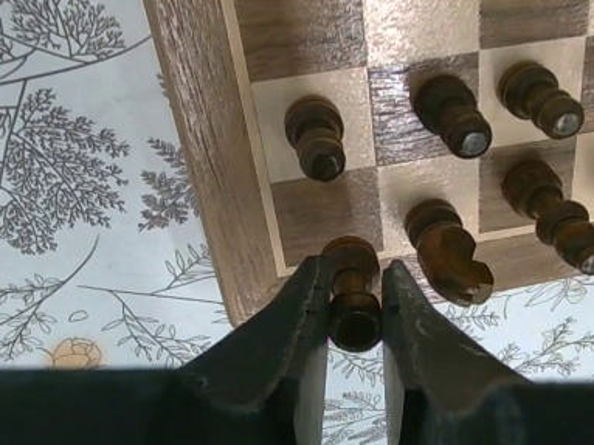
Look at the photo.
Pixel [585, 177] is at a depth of 18.0 cm.
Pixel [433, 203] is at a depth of 17.9 cm.
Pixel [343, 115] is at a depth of 16.3 cm.
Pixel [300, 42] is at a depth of 15.2 cm.
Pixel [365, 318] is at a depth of 13.2 cm.
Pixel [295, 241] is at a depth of 18.4 cm.
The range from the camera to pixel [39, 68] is 17.8 cm.
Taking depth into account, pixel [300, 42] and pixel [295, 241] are 6.0 cm apart.
